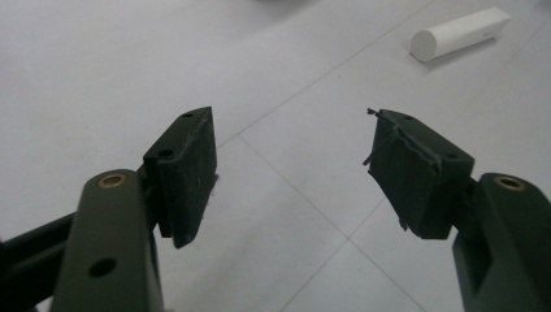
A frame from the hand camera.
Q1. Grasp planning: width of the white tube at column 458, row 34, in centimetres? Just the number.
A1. 2.3

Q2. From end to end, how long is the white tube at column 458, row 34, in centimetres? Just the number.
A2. 9.2

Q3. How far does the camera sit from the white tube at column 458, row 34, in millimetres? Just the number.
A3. 221

